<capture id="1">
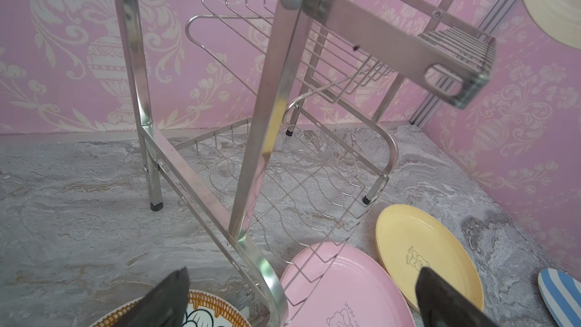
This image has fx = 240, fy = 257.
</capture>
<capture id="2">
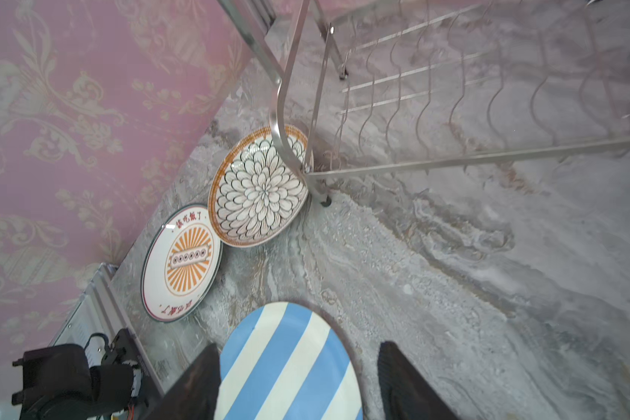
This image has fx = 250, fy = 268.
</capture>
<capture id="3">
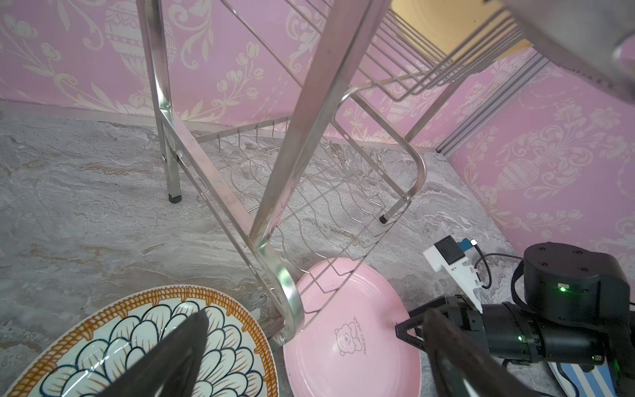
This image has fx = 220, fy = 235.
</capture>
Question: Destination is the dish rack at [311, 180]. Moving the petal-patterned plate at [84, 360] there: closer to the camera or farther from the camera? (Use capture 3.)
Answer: farther

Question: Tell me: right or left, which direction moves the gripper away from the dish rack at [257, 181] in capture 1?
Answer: right

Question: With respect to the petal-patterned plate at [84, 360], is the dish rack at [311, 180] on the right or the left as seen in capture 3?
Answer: right

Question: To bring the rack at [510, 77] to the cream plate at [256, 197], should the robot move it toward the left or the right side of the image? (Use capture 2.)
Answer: left

